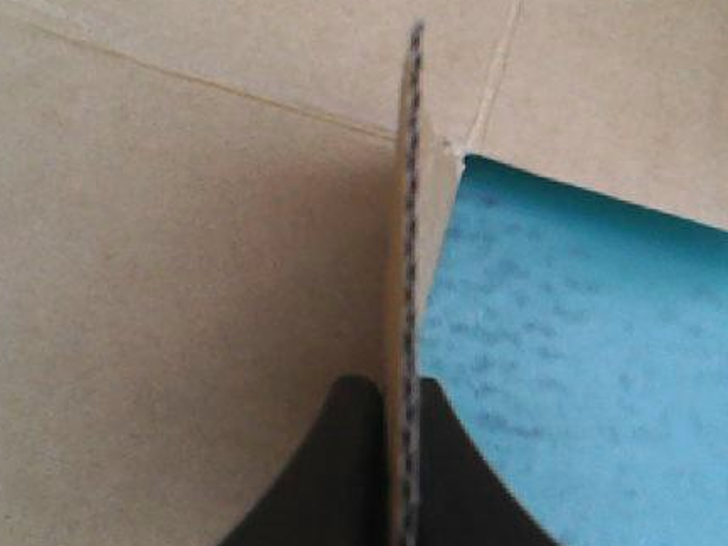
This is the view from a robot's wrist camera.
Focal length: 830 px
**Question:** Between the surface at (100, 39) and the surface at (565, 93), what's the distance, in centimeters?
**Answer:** 10.4 centimeters

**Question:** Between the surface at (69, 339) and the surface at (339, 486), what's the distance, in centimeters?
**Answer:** 10.1 centimeters

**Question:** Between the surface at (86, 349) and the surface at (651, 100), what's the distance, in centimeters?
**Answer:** 13.8 centimeters

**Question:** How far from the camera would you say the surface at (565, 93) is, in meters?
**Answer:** 0.191 meters

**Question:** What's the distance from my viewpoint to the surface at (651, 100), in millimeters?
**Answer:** 194 millimeters

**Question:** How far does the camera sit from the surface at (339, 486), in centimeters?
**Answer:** 9.0 centimeters

